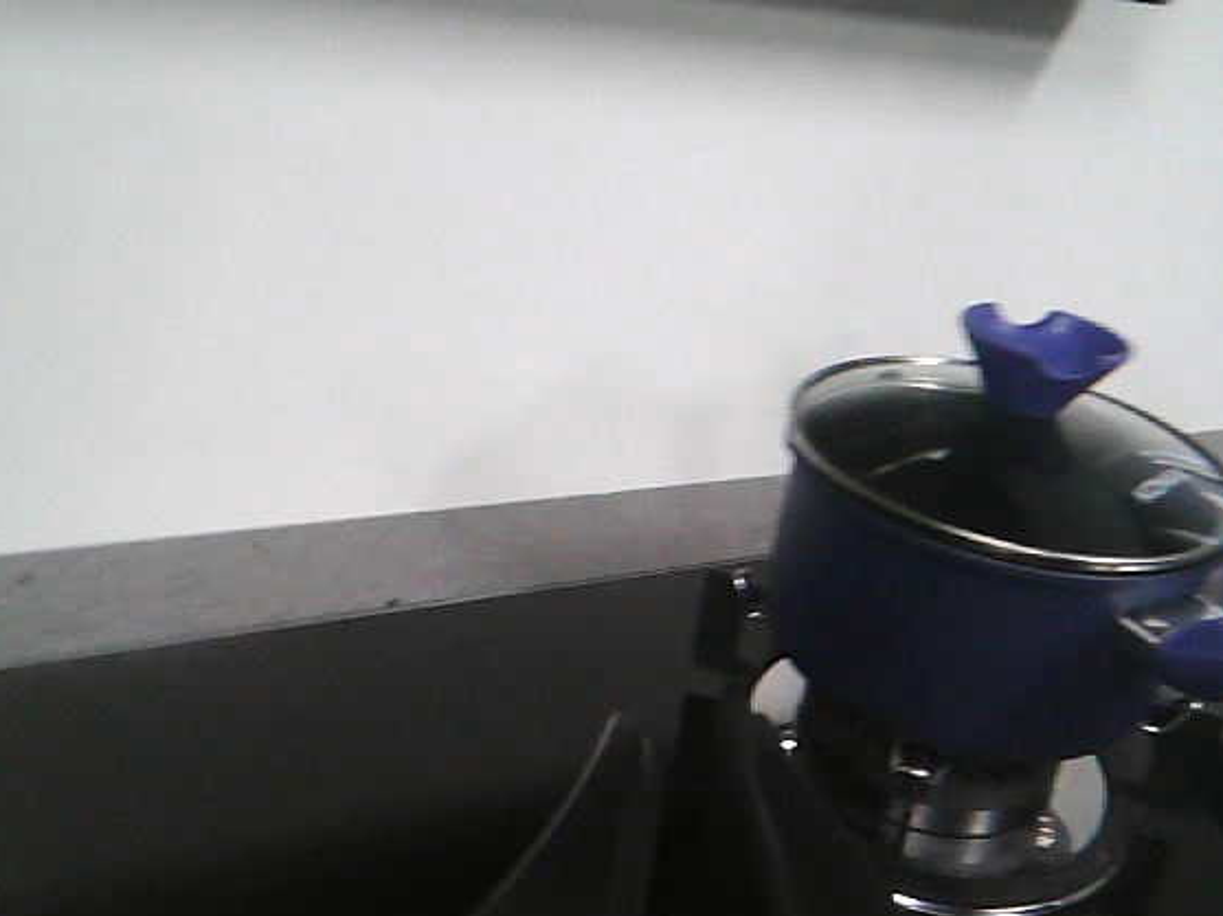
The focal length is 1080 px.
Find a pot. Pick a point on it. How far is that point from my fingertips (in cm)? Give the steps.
Where the fingertips would meet: at (689, 791), depth: about 11.6 cm
Pot: at (1002, 539), depth: about 34.0 cm
Ahead = object depth - fingertip depth = 34.0 - 11.6 = 22.4 cm
Right of the fingertips: about 9.7 cm
Down from the fingertips: about -1.6 cm
Straight-line distance = sqrt(ahead^2 + right^2 + down^2) = sqrt(22.4^2 + 9.7^2 + (-1.6)^2) = 24.5 cm
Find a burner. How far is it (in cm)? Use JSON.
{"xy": [978, 840], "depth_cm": 40.2}
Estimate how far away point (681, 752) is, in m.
0.457
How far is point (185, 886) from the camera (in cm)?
36.6
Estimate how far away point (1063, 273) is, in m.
0.737
